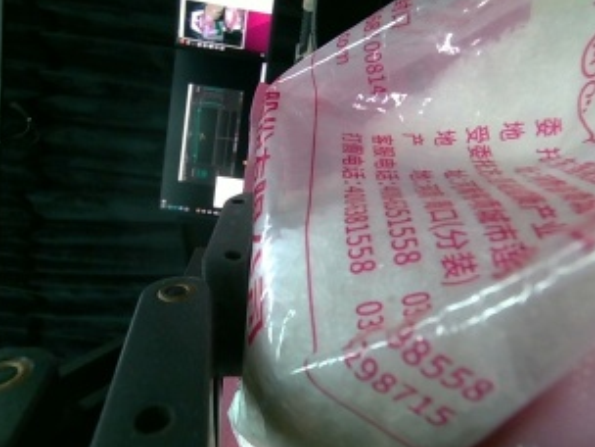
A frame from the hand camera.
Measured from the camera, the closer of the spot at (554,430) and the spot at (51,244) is the spot at (554,430).
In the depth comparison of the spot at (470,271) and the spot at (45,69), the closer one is the spot at (470,271).
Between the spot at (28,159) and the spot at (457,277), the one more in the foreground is the spot at (457,277).
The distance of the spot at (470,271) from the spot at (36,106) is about 2.65 m.
